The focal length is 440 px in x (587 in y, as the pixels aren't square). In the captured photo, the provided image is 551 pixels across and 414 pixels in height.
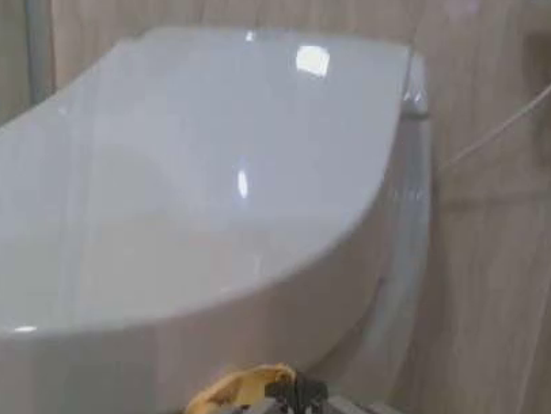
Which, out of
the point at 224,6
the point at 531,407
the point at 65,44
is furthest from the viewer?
the point at 65,44

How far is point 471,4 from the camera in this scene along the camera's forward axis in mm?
781

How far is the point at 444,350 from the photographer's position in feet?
2.713

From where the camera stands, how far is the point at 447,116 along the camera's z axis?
813 millimetres

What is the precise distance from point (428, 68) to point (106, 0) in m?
0.649

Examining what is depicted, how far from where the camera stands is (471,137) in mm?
799

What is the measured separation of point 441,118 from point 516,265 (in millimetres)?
240

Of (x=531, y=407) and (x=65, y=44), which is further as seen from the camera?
(x=65, y=44)

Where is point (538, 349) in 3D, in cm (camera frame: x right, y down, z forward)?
(46.9, 19.0, 76.0)

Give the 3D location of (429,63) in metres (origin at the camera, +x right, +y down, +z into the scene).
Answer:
(0.280, -0.194, 0.811)

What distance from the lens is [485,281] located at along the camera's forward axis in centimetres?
79.8

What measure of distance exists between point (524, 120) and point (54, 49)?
0.944 metres

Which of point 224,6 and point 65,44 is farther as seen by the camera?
point 65,44

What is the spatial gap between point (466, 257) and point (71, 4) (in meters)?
0.887

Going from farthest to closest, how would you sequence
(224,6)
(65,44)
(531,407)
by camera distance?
(65,44), (224,6), (531,407)

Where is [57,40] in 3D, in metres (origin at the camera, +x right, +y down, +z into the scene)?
(-0.468, -0.268, 0.979)

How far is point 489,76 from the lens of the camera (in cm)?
78.0

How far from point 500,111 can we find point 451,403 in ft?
1.367

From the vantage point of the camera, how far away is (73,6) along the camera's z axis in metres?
0.960

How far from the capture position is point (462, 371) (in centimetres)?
81.9

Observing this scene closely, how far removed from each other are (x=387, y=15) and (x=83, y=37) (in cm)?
62.5

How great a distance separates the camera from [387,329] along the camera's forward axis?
44.9 centimetres
